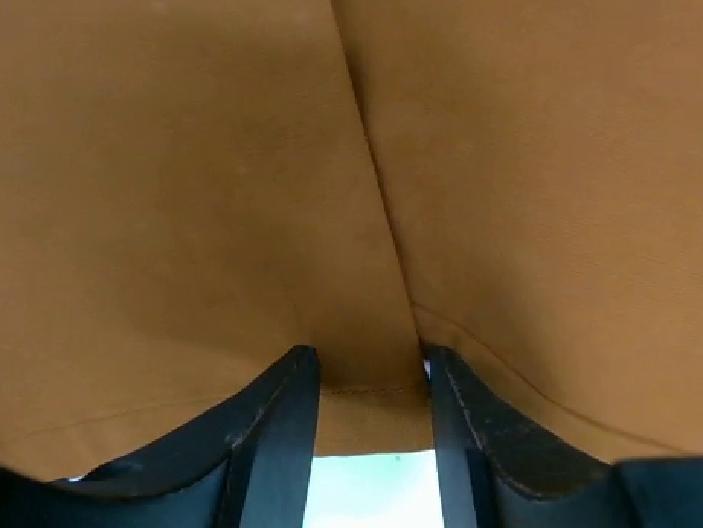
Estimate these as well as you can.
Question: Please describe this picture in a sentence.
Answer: Two dark gripper fingers are at the lower edge of a close-up view of brown, fabric-like material with a fold and stitched hems, with a bright pale area below it.

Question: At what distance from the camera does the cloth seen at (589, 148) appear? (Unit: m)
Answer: Approximately 0.12 m.

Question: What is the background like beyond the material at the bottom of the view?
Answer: It is a plain, bright, pale surface or space with a slight greenish tint.

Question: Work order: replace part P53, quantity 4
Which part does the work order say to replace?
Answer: Part P53

